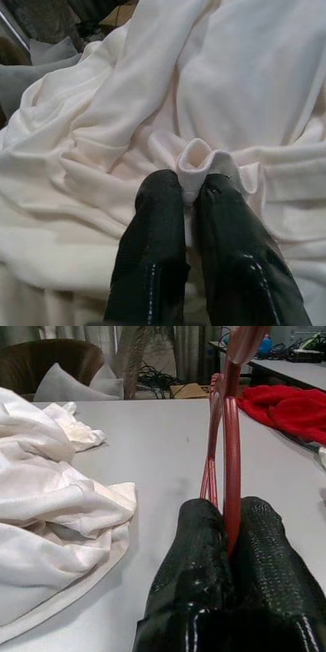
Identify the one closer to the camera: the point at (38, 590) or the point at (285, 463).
The point at (38, 590)
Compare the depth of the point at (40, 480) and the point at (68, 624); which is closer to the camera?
The point at (68, 624)
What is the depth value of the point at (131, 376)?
131.6 cm
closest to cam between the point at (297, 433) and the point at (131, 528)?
The point at (131, 528)
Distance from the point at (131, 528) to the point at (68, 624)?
10.9 cm
